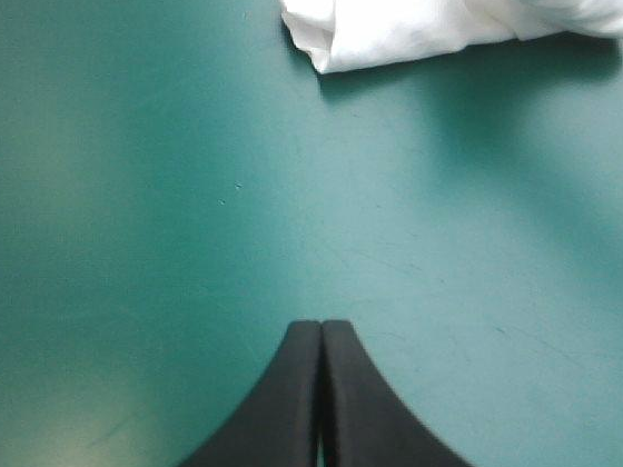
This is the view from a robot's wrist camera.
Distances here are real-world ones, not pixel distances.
distance point (365, 421) and point (345, 457)
Answer:
0.9 cm.
distance point (289, 369) and point (298, 413)
Answer:
1.3 cm.
distance point (393, 453) and point (298, 358)
A: 1.4 cm
B: 3.0 cm
Answer:
B
Looking at this photo, what's the depth of point (378, 428)?
A: 4.6 cm
B: 2.7 cm
C: 7.7 cm
Answer:
C
Could you estimate how far point (393, 453) is from the camera?
A: 4.2 cm
B: 2.5 cm
C: 7.1 cm
Answer:
C
Depth estimate for point (298, 413), please.
A: 4.1 cm
B: 11.6 cm
C: 8.2 cm
D: 5.8 cm
Answer:
C
I'd like the distance from the camera to point (345, 457).
A: 7.1 cm
B: 3.5 cm
C: 1.8 cm
Answer:
A
